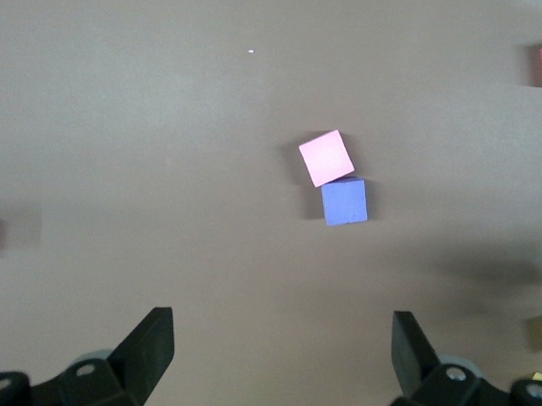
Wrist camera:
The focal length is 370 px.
The lateral shift required before the jaws line up with the pink block at x=326, y=156 is 3.7 centimeters to the right.
The up/down offset of the purple block at x=343, y=194 from the tool axis, in the gripper frame, is 2.3 centimeters up.
The lateral move that lines the hand up with the purple block at x=343, y=194 is 6.2 centimeters to the right.
In the end effector frame, the vertical misalignment between the approach axis and the pink block at x=326, y=156 is 7.6 centimeters up.
